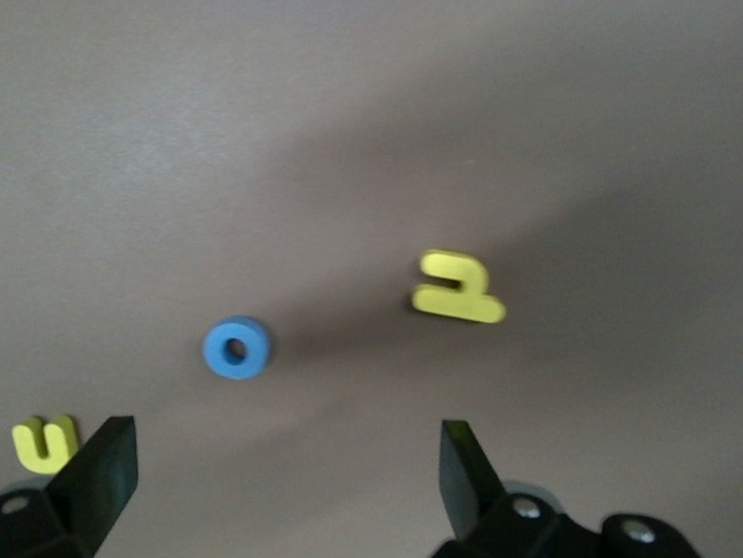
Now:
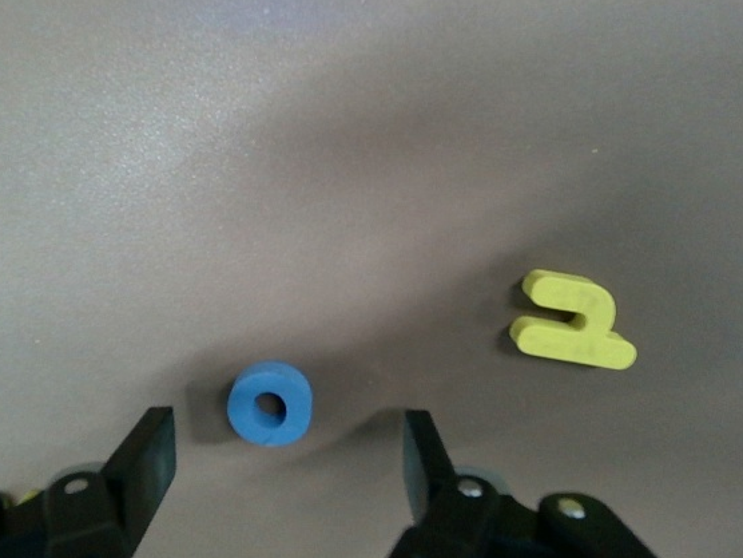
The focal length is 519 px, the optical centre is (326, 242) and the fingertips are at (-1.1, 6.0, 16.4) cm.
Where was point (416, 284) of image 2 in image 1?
[344, 259]
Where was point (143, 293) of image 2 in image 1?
[144, 265]
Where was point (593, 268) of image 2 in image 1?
[473, 247]
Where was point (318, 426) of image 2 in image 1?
[272, 362]
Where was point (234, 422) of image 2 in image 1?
[208, 360]
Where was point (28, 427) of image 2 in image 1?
[57, 366]
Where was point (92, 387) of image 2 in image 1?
[105, 335]
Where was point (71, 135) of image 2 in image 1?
[91, 148]
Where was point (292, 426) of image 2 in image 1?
[252, 364]
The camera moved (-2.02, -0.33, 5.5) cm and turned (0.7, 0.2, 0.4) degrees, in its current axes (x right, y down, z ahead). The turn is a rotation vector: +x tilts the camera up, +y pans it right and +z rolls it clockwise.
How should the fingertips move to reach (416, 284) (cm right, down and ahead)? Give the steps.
Match in image 1: (344, 259)
Lens distortion: small
Without the rotation = (344, 259) rotated by (-0.7, -0.2, -0.4) degrees = (342, 265)
Parallax in x = 342 - 416 = -74 px
Pixels from centre = 342 - 326 = 16 px
Depth = (focal length * move right - pixels from centre * move ahead) / parallax = (519 * (-2.02) - 16 * 5.5) / (-74) = (-1048.38 - 88) / (-74) = -1136.38 / (-74) = 15.4 cm
Right of the camera = (x - centre x) * depth / focal length = (416 - 326) * 15.4 / 519 = 2.7 cm
Down from the camera = (y - centre y) * depth / focal length = (284 - 242) * 15.4 / 519 = 1.2 cm
Offset = (right, down, depth) - fingertips = (2.7, 1.2, 15.4) - (-1.1, 6.0, 16.4) = (3.8, -4.8, -1.0) cm
Between the fingers? no
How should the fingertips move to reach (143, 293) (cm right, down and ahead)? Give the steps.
Match in image 1: (144, 265)
Lens distortion: small, but the shift is too small to rely on once the turn is undone
Depth by eye ≈ 15.5 cm
Right of the camera = (x - centre x) * depth / focal length = (143 - 326) * 15.5 / 519 = -5.5 cm
Down from the camera = (y - centre y) * depth / focal length = (293 - 242) * 15.5 / 519 = 1.5 cm
Offset = (right, down, depth) - fingertips = (-5.5, 1.5, 15.5) - (-1.1, 6.0, 16.4) = (-4.4, -4.5, -0.9) cm
Between the fingers? no
